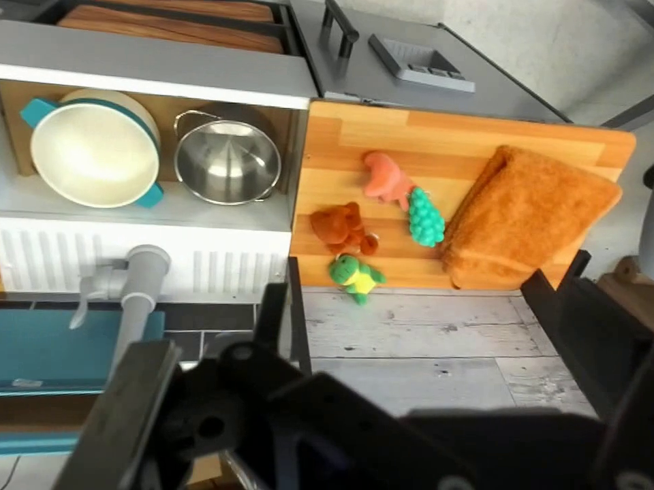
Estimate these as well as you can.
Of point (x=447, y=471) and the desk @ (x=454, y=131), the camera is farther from the desk @ (x=454, y=131).
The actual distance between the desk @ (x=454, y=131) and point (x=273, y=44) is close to three hundred nine millimetres.
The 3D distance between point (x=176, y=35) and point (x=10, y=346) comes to four hundred twenty millimetres.
